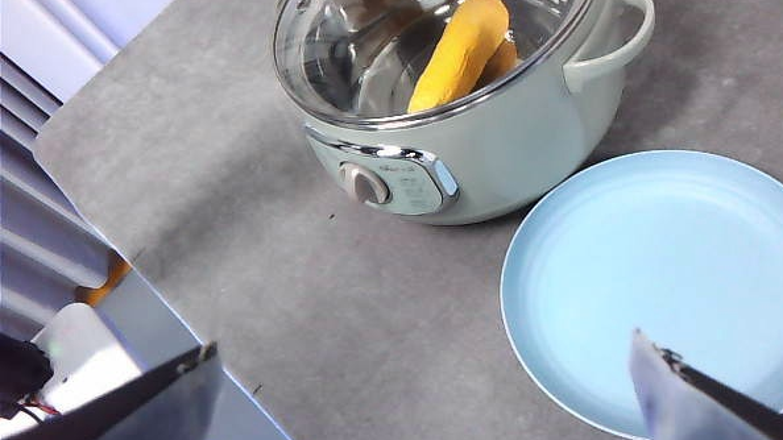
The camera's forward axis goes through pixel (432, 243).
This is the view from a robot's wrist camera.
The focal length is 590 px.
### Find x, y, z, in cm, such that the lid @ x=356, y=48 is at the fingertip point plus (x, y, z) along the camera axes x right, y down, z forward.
-6.3, -18.9, 36.2

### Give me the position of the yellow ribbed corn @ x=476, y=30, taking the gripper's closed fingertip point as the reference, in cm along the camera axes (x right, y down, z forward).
3.3, -18.7, 31.7

